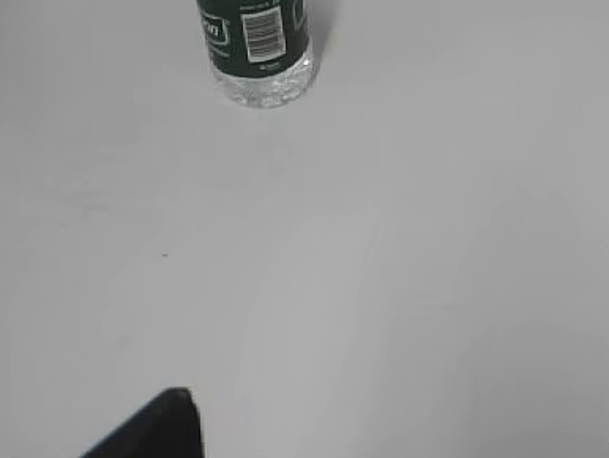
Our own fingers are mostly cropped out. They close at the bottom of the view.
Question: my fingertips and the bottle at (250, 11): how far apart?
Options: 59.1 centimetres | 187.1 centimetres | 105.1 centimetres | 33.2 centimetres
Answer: 33.2 centimetres

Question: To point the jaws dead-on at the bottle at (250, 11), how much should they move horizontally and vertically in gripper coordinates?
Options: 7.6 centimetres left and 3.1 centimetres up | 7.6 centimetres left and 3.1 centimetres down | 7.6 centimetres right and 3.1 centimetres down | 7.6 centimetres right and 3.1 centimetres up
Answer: 7.6 centimetres left and 3.1 centimetres up

